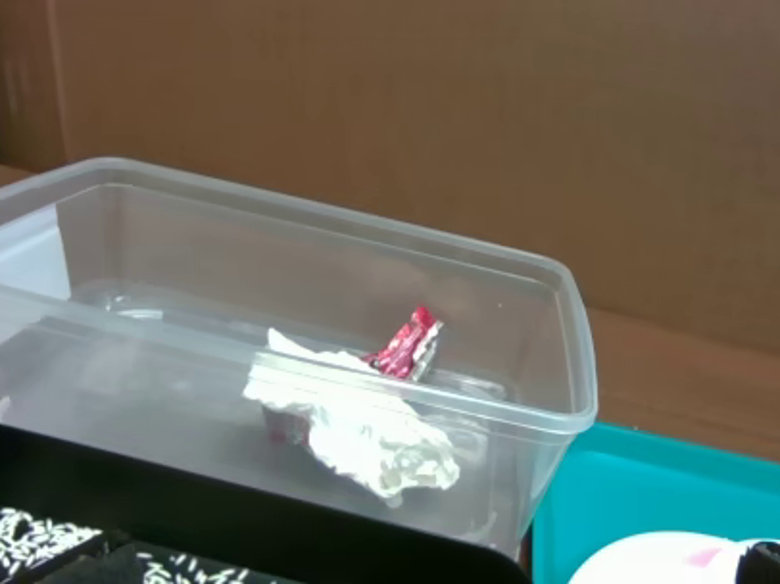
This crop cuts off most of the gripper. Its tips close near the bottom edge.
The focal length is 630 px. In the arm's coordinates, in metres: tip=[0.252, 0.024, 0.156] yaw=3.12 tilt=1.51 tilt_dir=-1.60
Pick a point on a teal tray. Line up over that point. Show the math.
Teal tray: pixel (638, 483)
Spot straight below the gripper: below the image
Error right in the image ≈ 0.163 m
Error up in the image ≈ 0.235 m
Image right, in the arm's axes = (cos(yaw), sin(yaw)) = (cos(3.12), sin(3.12)) = (-1.000, 0.022)
Image up, in the arm's axes = (-sin(yaw), cos(yaw)) = (-0.022, -1.000)
Move = error right × image right + error up × image up = 0.163 × (-1.000, 0.022) + 0.235 × (-0.022, -1.000) = (-0.168, -0.231) m
New position = tip + move = (0.252, 0.024) + (-0.168, -0.231) = (0.084, -0.207) m
Distance to move = √((-0.168)² + (-0.231)²) = 0.286 m
Lined up to begin with (within 0.02 m)? 0.286 ≥ 0.02, so no
